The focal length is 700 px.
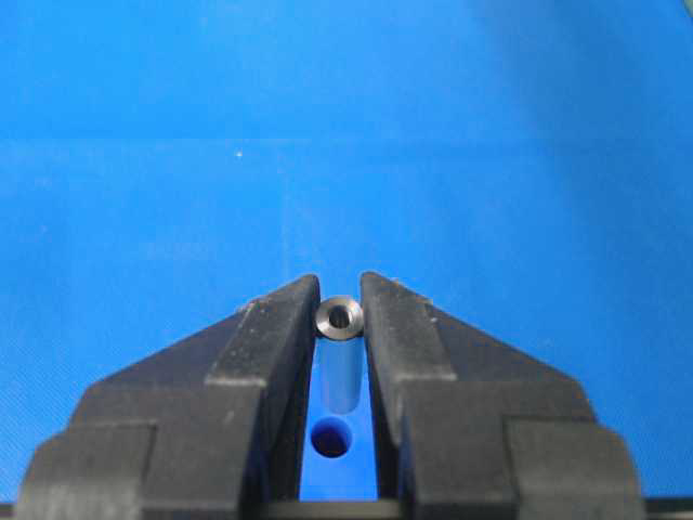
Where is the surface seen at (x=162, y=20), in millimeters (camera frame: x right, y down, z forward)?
(-99, -138, 387)

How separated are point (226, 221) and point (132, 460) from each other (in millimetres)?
254

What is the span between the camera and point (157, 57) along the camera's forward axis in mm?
371

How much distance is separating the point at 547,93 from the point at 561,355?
0.16 metres

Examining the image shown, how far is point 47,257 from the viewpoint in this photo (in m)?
0.30

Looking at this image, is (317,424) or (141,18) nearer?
(317,424)

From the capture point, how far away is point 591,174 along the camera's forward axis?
36.0cm

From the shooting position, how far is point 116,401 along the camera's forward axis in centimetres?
7.9

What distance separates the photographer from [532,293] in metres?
0.32

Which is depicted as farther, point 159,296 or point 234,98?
point 234,98

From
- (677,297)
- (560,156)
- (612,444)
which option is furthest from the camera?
(560,156)

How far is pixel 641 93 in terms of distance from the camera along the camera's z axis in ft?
1.31

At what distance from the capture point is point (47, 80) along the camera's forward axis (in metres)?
0.35

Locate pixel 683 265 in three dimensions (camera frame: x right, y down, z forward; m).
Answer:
(0.162, -0.002, 0.334)

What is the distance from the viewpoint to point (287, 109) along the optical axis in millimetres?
361

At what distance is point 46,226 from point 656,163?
0.996 feet

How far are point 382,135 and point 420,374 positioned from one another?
283mm

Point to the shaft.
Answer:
(339, 362)
